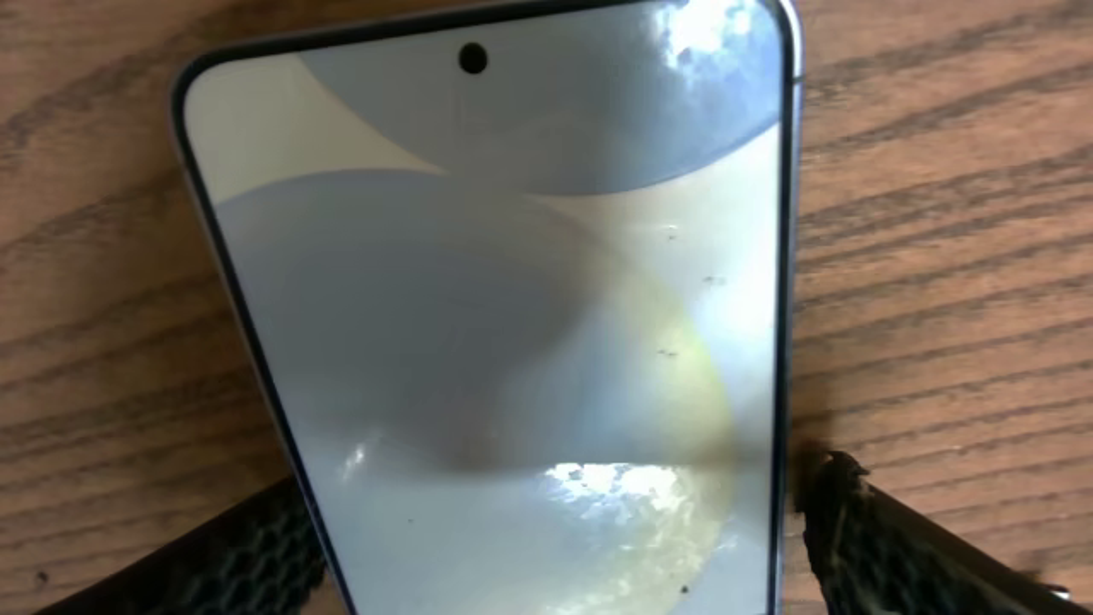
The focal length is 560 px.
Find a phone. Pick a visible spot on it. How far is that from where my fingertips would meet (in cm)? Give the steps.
Where the fingertips would meet: pixel (542, 505), depth ≈ 9.5 cm
Phone: pixel (490, 176), depth ≈ 6.6 cm
Ahead = object depth - fingertip depth = 6.6 - 9.5 = -2.9 cm
Right of the fingertips ≈ -0.6 cm
Down from the fingertips ≈ -4.9 cm
Distance = √(ahead² + right² + down²) = √((-2.9)² + (-0.6)² + (-4.9)²) = 5.7 cm
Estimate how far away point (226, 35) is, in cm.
6.9
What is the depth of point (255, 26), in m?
0.069
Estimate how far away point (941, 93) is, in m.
0.074
